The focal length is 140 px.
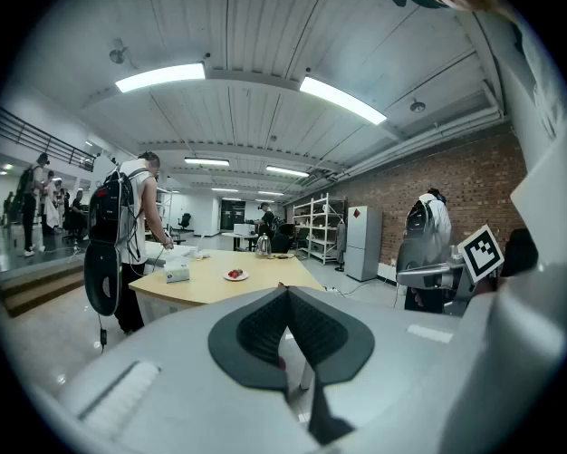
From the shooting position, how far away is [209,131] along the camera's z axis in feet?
7.396

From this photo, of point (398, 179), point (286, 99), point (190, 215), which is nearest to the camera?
point (286, 99)

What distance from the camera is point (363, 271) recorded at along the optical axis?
240.6 cm

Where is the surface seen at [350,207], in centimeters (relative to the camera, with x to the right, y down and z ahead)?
(183.7, -53.5, 346.9)

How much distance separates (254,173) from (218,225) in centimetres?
256.0

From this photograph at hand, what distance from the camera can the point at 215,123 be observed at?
79.67 inches

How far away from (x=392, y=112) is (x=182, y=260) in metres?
3.045

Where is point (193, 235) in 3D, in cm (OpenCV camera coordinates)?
(-374.8, 36.3, 510.7)

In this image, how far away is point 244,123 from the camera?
2.086m

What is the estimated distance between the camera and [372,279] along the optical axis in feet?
8.232

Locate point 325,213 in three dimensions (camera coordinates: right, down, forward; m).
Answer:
(1.160, -0.372, 3.652)

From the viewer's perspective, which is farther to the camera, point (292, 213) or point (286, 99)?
point (292, 213)

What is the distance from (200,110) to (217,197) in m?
3.986

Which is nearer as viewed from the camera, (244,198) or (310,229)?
(310,229)

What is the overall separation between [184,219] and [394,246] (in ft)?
22.521

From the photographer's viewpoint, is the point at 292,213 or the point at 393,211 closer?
the point at 393,211

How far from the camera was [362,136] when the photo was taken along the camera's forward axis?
7.070ft

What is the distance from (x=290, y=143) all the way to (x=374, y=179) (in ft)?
6.943

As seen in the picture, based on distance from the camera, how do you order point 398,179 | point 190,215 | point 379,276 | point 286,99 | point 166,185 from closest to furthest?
point 286,99, point 398,179, point 379,276, point 166,185, point 190,215

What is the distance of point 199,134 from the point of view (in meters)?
2.299

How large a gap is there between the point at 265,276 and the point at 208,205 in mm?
5463

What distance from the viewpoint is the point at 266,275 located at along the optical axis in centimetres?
84.5

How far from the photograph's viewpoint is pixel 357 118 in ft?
5.626
